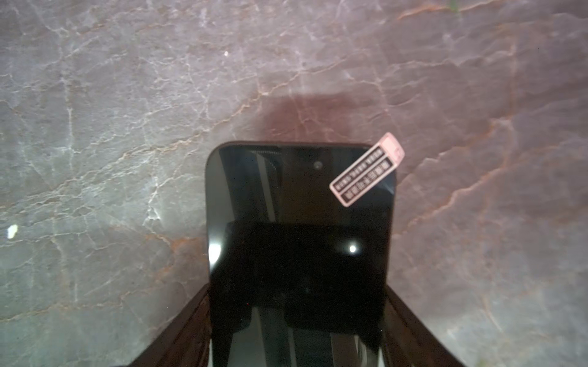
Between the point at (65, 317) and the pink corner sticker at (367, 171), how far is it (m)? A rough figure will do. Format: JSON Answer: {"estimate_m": 0.17}
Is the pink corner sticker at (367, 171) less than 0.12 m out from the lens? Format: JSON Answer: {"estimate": true}
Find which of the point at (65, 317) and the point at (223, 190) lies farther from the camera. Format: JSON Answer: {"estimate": "point at (65, 317)"}
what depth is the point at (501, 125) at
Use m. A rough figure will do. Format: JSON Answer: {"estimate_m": 0.11}
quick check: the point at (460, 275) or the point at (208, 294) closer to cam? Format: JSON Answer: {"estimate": "point at (208, 294)"}
